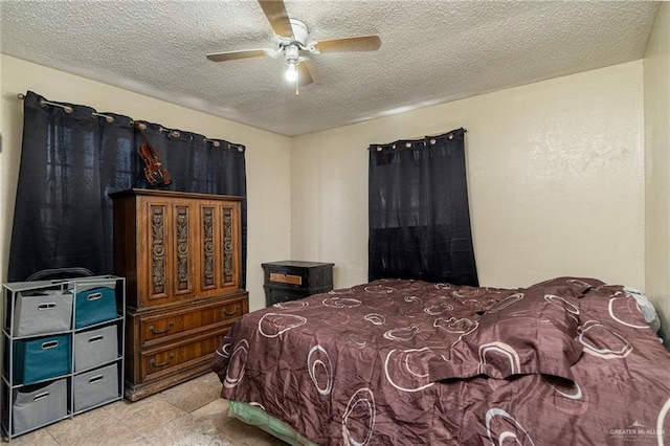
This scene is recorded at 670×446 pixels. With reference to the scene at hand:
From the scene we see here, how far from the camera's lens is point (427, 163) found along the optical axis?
3234 mm

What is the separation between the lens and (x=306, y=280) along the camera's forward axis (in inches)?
139

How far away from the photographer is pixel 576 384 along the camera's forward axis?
3.66 feet

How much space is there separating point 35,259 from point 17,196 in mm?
445

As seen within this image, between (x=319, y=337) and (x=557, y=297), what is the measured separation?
3.79 feet

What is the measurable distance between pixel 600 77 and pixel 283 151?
3322 millimetres

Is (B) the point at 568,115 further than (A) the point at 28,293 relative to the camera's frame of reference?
Yes

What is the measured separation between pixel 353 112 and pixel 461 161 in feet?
4.04

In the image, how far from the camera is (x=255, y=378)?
5.99 ft

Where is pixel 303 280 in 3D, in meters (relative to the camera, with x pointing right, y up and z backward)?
(-0.35, -0.63, -3.57)

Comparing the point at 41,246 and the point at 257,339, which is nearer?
the point at 257,339

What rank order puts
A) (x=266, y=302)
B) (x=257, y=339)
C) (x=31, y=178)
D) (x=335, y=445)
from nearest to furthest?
(x=335, y=445) < (x=257, y=339) < (x=31, y=178) < (x=266, y=302)

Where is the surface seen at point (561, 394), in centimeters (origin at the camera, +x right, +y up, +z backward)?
(78, -59, -111)

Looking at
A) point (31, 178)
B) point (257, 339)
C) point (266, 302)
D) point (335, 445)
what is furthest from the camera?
point (266, 302)

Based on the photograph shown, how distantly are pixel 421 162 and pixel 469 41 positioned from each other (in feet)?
4.27

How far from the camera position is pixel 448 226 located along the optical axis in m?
3.11

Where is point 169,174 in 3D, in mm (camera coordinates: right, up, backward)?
(-1523, 447, -2982)

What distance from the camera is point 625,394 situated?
1.04 meters

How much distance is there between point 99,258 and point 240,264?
3.74 feet

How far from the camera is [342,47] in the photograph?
180 centimetres

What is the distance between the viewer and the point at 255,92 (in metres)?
2.90

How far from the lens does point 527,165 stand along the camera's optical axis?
280 centimetres

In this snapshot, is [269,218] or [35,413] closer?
[35,413]
